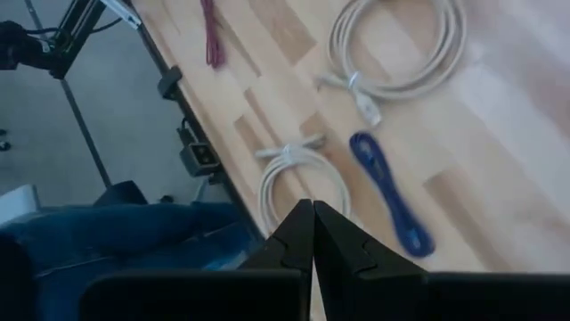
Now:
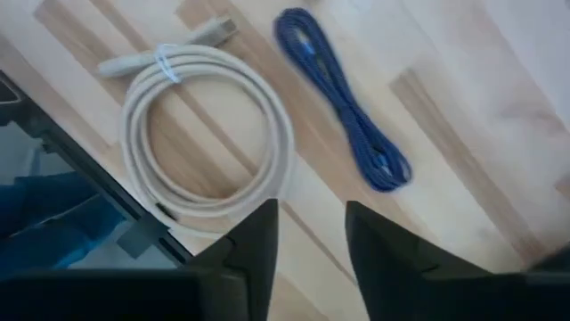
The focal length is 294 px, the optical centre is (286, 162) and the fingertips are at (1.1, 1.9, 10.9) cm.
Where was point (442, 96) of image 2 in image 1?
[464, 195]
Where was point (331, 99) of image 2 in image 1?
[380, 187]
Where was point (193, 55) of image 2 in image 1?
[302, 152]
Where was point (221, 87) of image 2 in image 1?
[313, 171]
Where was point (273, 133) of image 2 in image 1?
[339, 199]
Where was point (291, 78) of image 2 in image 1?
[357, 171]
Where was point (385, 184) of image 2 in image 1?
[415, 249]
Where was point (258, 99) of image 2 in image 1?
[333, 180]
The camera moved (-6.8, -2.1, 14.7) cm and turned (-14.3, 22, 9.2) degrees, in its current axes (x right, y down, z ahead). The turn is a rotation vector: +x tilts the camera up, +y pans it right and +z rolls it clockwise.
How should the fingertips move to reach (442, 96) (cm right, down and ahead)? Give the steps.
In image 1: (464, 195)
Lens distortion: small
Corrected for the turn = (464, 195) rotated by (14.3, -22, -9.2) degrees = (332, 104)
Disparity in x = 332 − 442 = -110 px
Pixels from centre = 332 − 286 = 46 px
Depth = (focal length × move right − pixels from centre × move ahead) / disparity = (294 × (-6.8) − 46 × 14.7) / (-110) = (-1999.2 − 676.2) / (-110) = -2675.4 / (-110) = 24.3 cm
Right of the camera = (x − centre x) × depth / focal length = (442 − 286) × 24.3 / 294 = 12.9 cm
Down from the camera = (y − centre y) × depth / focal length = (96 − 162) × 24.3 / 294 = -5.5 cm
From the fingertips = (right, down, depth) − fingertips = (12.9, -5.5, 24.3) − (1.1, 1.9, 10.9) = (11.8, -7.4, 13.4) cm
Would the fingertips close on that exact spot? no
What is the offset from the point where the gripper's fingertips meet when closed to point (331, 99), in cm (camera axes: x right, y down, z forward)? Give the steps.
In image 1: (380, 187)
Lens distortion: small
Corrected for the turn = (380, 187) rotated by (14.3, -22, -9.2) degrees = (261, 107)
Disparity in x = 261 − 331 = -70 px
Pixels from centre = 261 − 286 = -25 px
Depth = (focal length × move right − pixels from centre × move ahead) / disparity = (294 × (-6.8) − (-25) × 14.7) / (-70) = (-1999.2 − (-367.5)) / (-70) = -1631.7 / (-70) = 23.3 cm
Right of the camera = (x − centre x) × depth / focal length = (331 − 286) × 23.3 / 294 = 3.6 cm
Down from the camera = (y − centre y) × depth / focal length = (99 − 162) × 23.3 / 294 = -5.0 cm
From the fingertips = (right, down, depth) − fingertips = (3.6, -5.0, 23.3) − (1.1, 1.9, 10.9) = (2.5, -6.9, 12.4) cm
Would the fingertips close on that exact spot? no
